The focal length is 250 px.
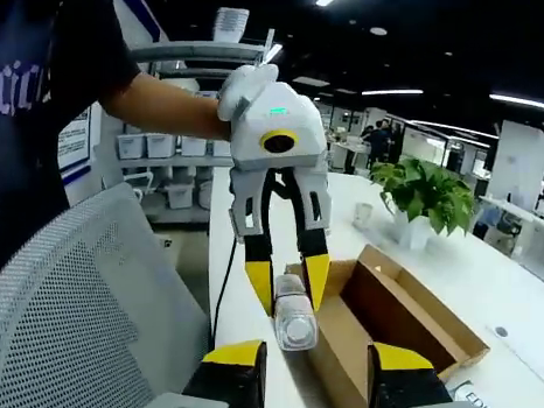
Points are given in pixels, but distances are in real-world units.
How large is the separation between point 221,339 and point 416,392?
1.194 feet

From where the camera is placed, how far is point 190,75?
133.44 inches

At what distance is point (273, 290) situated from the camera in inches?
7.48

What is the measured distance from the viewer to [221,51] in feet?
6.90

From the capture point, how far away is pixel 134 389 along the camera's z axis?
0.15m

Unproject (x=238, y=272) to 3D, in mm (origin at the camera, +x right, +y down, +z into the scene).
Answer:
(-78, 152, 541)

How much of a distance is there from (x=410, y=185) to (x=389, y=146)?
540.6 cm

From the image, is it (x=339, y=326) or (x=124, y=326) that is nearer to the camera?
(x=124, y=326)

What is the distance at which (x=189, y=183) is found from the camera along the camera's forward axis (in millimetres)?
2525

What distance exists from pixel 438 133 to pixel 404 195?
228.28 inches

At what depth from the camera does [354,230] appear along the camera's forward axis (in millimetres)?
836

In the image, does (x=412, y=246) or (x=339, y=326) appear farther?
(x=412, y=246)

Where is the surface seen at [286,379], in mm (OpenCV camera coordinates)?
(10, 246, 284)

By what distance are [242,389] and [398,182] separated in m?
0.76

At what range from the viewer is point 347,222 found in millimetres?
898

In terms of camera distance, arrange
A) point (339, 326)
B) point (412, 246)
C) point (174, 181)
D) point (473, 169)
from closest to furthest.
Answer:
point (339, 326) → point (412, 246) → point (174, 181) → point (473, 169)

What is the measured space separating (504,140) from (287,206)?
567.0cm

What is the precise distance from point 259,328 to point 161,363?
20.2 cm

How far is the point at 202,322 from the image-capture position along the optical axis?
0.37m

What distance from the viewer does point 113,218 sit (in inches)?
9.11

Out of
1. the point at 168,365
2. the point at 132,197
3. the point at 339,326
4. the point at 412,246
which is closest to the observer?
the point at 168,365

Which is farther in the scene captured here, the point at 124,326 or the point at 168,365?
the point at 168,365

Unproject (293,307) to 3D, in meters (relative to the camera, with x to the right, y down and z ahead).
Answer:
(0.013, 0.071, 0.159)
